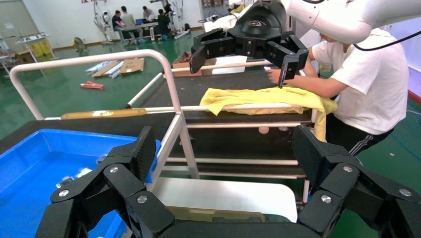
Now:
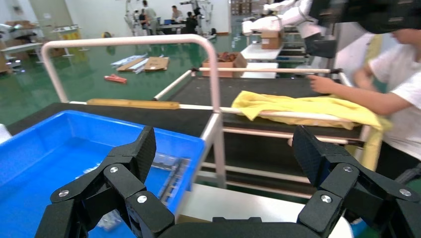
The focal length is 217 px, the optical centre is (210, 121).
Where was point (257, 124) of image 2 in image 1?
[223, 117]
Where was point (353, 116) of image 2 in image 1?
[302, 102]
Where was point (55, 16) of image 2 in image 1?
[18, 25]
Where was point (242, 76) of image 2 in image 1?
[212, 72]
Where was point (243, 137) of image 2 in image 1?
[217, 130]
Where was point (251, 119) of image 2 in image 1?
[216, 114]
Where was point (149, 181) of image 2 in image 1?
hidden
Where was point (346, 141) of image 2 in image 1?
[299, 124]
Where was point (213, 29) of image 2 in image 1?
[186, 25]
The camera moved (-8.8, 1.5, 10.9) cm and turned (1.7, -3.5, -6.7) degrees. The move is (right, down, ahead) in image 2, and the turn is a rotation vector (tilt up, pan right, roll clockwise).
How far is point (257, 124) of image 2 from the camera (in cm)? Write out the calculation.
Same point in image 1: (223, 117)
Lens distortion: small
Without the rotation = (223, 117) rotated by (-1.7, 3.5, 6.7) degrees = (236, 126)
Parallax in x = 236 - 257 = -21 px
Pixels from centre = 236 - 210 = 26 px
Depth = (focal length × move right - pixels from centre × move ahead) / parallax = (217 × (-8.8) - 26 × 10.9) / (-21) = (-1909.6 - 283.4) / (-21) = -2193 / (-21) = 104.4 cm
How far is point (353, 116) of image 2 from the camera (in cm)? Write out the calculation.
Same point in image 1: (302, 102)
Lens distortion: small
Without the rotation = (302, 102) rotated by (-1.7, 3.5, 6.7) degrees = (319, 120)
Parallax in x = 319 - 353 = -34 px
Pixels from centre = 319 - 210 = 109 px
Depth = (focal length × move right - pixels from centre × move ahead) / parallax = (217 × (-8.8) - 109 × 10.9) / (-34) = (-1909.6 - 1188.1) / (-34) = -3097.7 / (-34) = 91.1 cm
